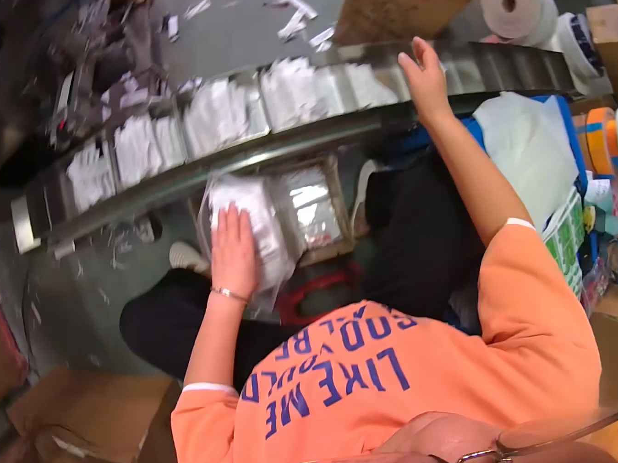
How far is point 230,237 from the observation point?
42.0cm

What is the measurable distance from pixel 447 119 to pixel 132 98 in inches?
30.31

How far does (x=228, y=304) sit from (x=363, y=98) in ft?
1.49

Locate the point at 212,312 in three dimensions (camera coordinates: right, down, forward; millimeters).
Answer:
(-134, 110, 362)

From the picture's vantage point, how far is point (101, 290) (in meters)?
0.78

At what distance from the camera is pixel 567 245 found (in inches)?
17.62

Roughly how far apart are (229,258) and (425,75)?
0.37 meters

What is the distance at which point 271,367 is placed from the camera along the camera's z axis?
33.4cm

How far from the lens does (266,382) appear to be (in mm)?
308

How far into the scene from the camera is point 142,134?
16.11 inches

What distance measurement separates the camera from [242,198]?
463 millimetres

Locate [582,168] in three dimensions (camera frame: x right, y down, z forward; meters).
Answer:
(0.711, -0.169, 0.463)

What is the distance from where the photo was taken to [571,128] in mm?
450

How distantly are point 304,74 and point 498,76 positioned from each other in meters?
0.54

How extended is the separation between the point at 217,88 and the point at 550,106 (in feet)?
2.35

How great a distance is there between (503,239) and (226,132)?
17.27 inches

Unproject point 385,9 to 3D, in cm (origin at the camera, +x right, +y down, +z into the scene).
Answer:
(17.2, -55.1, 51.6)

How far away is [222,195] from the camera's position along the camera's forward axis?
46.4cm
